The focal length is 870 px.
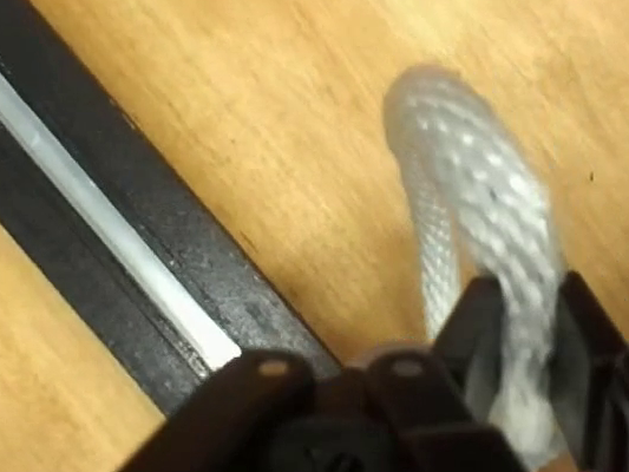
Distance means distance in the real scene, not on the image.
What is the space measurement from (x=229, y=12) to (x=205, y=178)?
0.080 metres

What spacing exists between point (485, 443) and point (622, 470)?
36 millimetres

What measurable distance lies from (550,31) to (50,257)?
24.8 cm

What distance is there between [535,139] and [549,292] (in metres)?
0.261

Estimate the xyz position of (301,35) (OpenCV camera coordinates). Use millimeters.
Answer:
(-6, -95, 414)

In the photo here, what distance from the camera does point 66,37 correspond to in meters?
0.422

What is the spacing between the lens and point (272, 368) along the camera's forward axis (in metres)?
0.125

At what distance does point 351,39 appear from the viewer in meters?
0.412

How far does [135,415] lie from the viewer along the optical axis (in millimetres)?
414

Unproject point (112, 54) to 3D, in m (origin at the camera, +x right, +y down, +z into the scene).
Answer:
(-0.096, -0.087, 0.420)

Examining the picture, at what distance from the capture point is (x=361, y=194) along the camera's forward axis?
0.410 meters

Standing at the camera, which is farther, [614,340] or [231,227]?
[231,227]

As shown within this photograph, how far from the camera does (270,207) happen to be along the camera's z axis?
1.355 feet

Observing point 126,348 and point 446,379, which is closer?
point 446,379

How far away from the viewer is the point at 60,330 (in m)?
0.419

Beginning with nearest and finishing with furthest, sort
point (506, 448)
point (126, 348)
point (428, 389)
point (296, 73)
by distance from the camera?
1. point (506, 448)
2. point (428, 389)
3. point (126, 348)
4. point (296, 73)

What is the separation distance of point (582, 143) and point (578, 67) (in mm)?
36

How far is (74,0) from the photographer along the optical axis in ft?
1.386

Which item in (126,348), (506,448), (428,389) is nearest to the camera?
(506,448)

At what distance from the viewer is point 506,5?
1.335ft

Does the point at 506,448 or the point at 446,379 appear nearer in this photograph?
the point at 506,448

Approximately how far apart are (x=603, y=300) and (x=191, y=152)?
0.207 meters

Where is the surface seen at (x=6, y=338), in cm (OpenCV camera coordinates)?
(-14.6, 4.9, 42.1)
